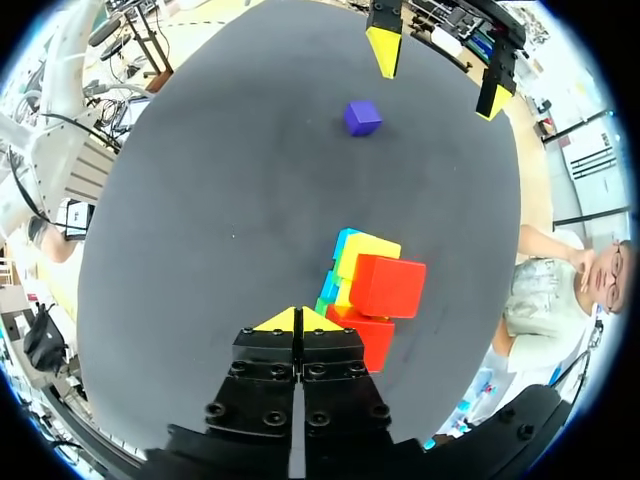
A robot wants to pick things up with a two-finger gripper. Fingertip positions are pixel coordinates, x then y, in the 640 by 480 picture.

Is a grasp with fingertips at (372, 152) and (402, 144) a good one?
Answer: No

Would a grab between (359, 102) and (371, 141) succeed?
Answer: Yes

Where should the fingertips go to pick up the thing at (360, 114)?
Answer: [[344, 102], [370, 141]]

